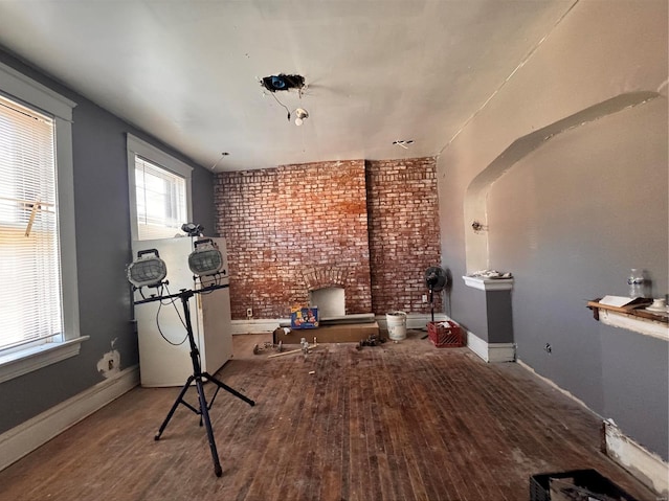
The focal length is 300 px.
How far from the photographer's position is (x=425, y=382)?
10.1ft

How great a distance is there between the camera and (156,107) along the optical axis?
3058 millimetres

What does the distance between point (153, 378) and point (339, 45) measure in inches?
143

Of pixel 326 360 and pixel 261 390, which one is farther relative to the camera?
pixel 326 360

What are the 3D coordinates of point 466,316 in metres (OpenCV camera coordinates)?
(1.85, 0.93, 4.27)

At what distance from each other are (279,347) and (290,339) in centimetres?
27

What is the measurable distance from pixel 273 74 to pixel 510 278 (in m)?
3.19

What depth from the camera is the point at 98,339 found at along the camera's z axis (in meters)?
2.85

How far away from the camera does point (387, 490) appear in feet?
5.52

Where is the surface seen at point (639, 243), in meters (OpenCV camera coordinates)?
(1.81, -0.04, 1.82)

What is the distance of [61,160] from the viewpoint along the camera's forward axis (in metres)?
2.55

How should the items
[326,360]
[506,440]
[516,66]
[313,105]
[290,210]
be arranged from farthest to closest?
1. [290,210]
2. [326,360]
3. [313,105]
4. [516,66]
5. [506,440]

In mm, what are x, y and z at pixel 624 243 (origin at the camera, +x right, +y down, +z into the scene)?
(1825, -46, 1921)

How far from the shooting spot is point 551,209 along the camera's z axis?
105 inches

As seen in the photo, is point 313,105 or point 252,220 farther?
point 252,220

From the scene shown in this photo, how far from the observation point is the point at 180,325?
10.7 feet

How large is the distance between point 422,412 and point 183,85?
11.3 ft

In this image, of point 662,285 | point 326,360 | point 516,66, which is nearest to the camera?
point 662,285

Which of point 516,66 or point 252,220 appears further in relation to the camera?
point 252,220

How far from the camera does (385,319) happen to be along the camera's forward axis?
17.7ft

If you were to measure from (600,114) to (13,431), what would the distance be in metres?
4.53

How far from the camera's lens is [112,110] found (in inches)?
122

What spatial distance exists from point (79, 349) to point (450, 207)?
15.5 feet
